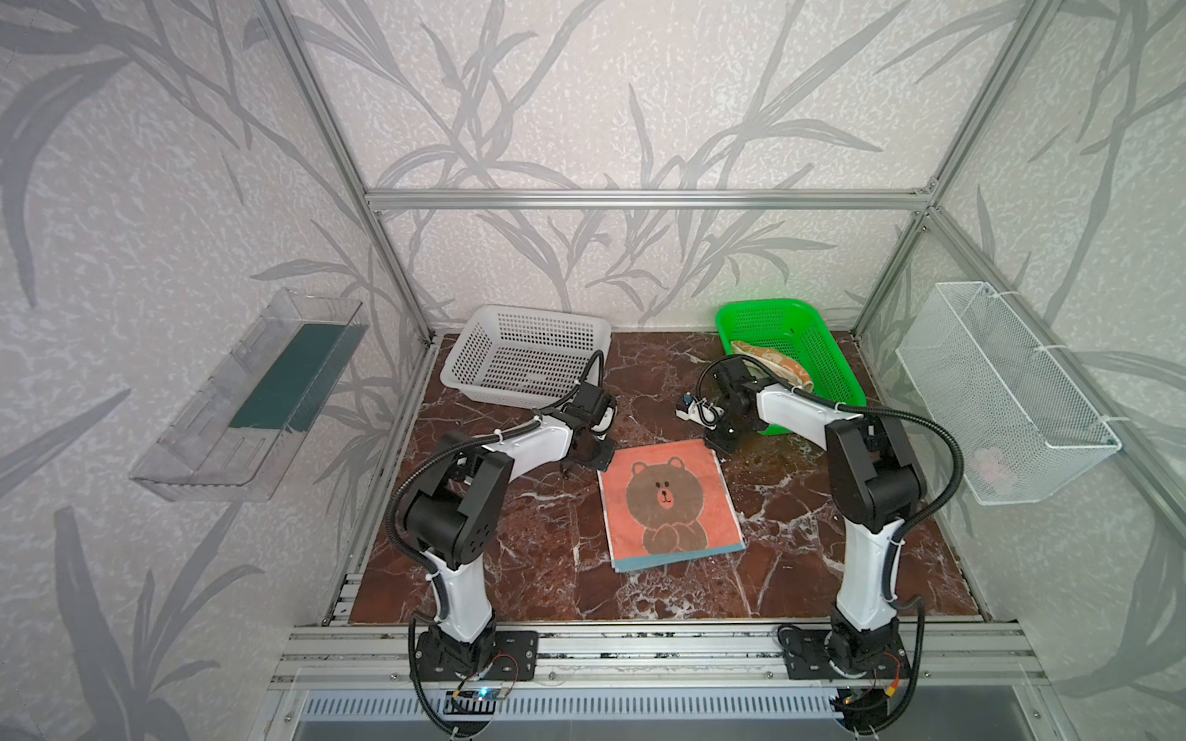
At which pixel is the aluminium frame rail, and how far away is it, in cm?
(375, 199), 95.9 cm
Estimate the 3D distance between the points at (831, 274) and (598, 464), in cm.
76.8
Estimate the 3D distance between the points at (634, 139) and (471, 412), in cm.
69.3
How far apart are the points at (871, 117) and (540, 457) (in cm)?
87.8
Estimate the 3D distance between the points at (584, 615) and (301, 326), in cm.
71.2
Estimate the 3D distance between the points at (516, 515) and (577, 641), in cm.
25.9
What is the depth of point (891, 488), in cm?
55.1
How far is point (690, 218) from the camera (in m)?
1.03
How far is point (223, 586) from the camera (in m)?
0.65
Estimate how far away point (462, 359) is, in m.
1.08
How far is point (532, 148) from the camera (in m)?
0.91
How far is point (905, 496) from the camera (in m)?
0.56
